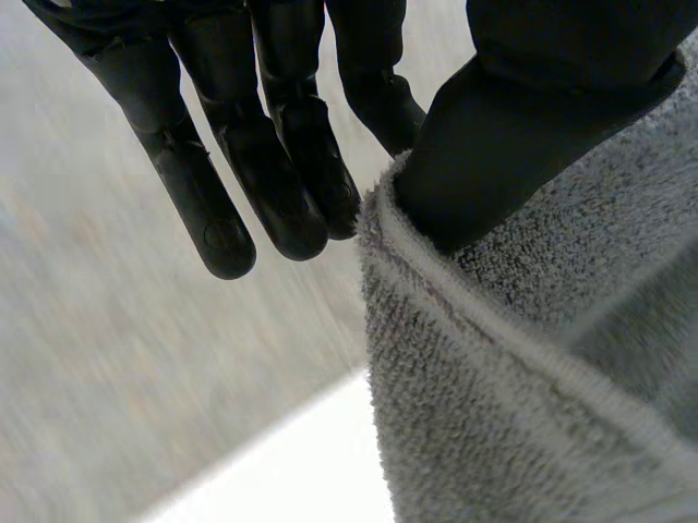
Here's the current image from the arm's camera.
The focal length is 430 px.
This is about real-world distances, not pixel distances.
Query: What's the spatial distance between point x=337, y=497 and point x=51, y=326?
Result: 43.4cm
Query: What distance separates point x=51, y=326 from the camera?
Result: 56.7cm
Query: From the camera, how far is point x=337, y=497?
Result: 47.1cm
